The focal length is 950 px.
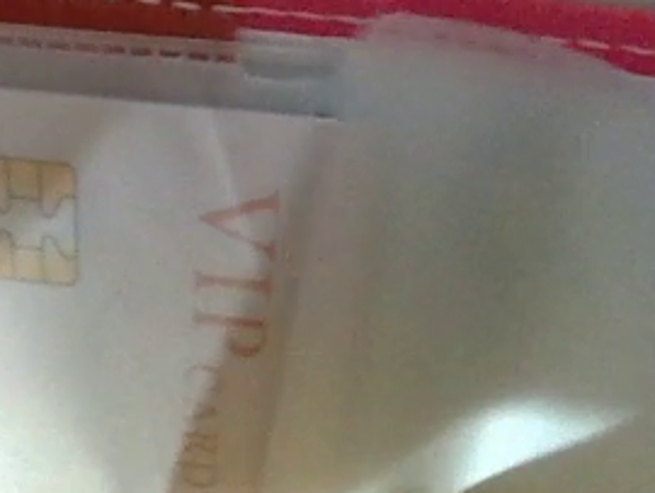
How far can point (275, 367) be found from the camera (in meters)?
0.08

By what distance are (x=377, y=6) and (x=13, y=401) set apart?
0.05m

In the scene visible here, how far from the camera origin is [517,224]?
0.07 m

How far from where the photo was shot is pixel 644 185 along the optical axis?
0.235 feet

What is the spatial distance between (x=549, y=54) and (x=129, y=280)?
3.8 centimetres

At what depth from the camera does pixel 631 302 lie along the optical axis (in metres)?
0.07

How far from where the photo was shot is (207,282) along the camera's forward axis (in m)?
0.08

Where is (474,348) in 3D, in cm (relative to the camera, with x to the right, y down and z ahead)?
(1.2, 0.8, 7.8)

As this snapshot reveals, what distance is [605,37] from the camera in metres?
0.07

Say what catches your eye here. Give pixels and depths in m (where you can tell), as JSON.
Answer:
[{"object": "clear sleeve", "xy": [573, 312]}, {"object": "whitish chipped credit card", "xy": [20, 287], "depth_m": 0.081}]

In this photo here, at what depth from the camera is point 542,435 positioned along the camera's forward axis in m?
0.08

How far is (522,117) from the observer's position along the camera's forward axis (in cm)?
7.1

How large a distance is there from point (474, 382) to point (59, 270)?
0.119 ft

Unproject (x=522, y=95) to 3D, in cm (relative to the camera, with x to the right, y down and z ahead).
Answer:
(1.4, -1.1, 7.0)
